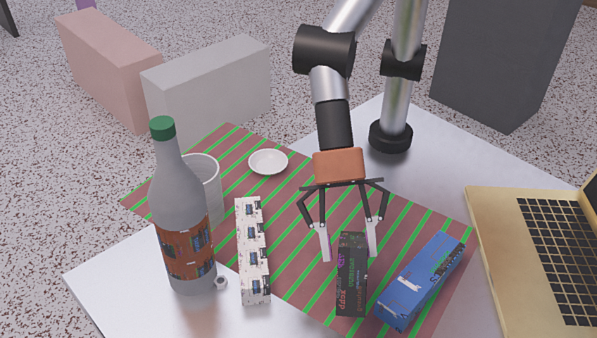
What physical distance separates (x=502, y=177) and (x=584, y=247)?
203 millimetres

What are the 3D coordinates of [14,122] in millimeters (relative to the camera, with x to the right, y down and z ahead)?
(-1288, -209, 2232)

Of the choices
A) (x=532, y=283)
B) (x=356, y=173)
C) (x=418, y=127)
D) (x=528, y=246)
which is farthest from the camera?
(x=418, y=127)

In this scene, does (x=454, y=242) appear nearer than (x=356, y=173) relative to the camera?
No

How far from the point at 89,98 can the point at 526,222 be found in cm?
212.8

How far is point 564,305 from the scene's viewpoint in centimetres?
74.0

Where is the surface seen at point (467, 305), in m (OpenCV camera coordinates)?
(0.259, 0.209, 0.752)

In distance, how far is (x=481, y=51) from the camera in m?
2.110

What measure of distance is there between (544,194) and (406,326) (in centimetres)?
40.7

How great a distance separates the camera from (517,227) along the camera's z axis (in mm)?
859

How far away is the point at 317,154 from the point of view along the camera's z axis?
0.665 metres

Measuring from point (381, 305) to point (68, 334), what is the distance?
112.6 centimetres

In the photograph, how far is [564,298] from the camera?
0.748m

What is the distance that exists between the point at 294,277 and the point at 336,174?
215 mm

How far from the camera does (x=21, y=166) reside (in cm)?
200.8

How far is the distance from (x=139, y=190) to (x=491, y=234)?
642mm

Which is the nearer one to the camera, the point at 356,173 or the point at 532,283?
the point at 356,173

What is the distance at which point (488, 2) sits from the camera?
1.990 metres

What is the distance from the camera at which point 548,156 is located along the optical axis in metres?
2.103

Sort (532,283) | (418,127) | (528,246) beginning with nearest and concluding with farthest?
(532,283) → (528,246) → (418,127)

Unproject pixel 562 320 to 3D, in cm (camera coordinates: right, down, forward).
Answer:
(38.8, 22.1, 72.2)

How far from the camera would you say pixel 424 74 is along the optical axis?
2.601 meters
